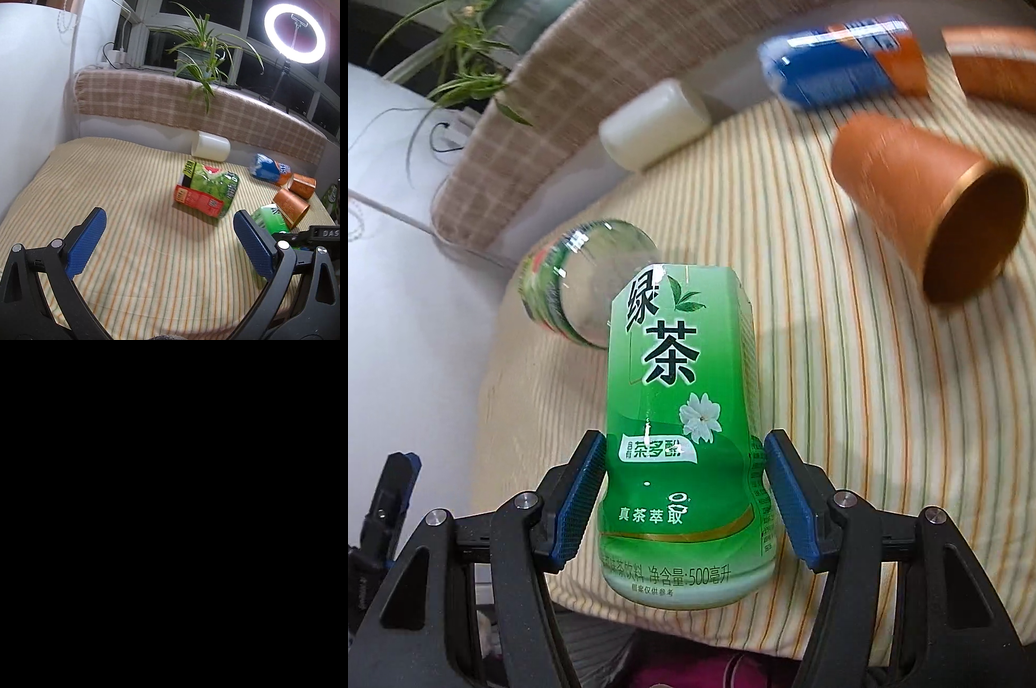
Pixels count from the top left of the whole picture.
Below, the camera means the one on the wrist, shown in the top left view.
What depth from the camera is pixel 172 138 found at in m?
0.466

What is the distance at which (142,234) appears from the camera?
22.9 cm

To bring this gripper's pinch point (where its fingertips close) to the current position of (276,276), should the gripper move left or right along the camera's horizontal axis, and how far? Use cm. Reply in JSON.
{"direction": "right", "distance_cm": 4.8}

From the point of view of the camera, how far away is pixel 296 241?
140 mm

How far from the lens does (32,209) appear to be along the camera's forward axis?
19.7 cm

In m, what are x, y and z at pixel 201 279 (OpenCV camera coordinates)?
(0.044, 0.153, 0.183)

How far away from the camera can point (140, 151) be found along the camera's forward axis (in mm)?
419

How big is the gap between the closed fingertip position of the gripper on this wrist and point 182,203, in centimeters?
17.2

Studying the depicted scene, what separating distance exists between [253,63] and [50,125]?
1316mm

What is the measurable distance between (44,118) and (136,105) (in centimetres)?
26.2

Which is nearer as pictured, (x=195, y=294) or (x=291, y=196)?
(x=195, y=294)

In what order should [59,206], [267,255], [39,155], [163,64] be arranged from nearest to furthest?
1. [267,255]
2. [59,206]
3. [39,155]
4. [163,64]

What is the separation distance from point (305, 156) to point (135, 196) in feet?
2.027

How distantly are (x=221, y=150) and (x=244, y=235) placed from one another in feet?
1.155

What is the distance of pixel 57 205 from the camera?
8.84 inches

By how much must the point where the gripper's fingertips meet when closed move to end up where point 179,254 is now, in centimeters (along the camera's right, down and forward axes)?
(1.6, 9.3, 8.1)

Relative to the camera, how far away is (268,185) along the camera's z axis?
0.406m

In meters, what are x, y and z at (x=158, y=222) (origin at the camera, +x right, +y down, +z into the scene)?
(-0.020, 0.086, 0.254)

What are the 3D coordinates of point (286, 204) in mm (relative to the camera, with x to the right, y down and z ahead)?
(256, 77, 279)

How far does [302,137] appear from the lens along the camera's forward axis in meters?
0.419

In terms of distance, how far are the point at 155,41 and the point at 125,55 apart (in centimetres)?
59.6

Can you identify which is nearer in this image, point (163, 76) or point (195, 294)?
point (195, 294)

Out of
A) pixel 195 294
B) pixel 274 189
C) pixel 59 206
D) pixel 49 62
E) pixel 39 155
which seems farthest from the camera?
pixel 274 189

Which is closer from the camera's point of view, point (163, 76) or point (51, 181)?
point (51, 181)

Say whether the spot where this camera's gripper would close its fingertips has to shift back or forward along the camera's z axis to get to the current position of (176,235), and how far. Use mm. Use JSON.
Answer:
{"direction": "forward", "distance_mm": 107}

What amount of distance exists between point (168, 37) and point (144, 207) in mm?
1172

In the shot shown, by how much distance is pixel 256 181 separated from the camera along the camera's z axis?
407 mm
